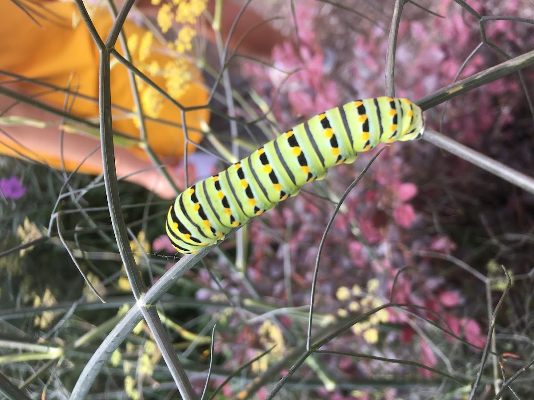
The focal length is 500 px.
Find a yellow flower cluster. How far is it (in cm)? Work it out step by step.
Location: (363, 307)
Opposite edges: (354, 285), (376, 342)
Size in the image = √((376 - 354)² + (342 - 285)²) = 61 px
Real size ≈ 2.0 cm
Depth = focal length · real size / size in the image = 500 · 2.0 / 61 = 16.4 cm
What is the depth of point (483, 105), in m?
0.159
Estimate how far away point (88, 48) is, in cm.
16.0
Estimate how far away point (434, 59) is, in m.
0.155
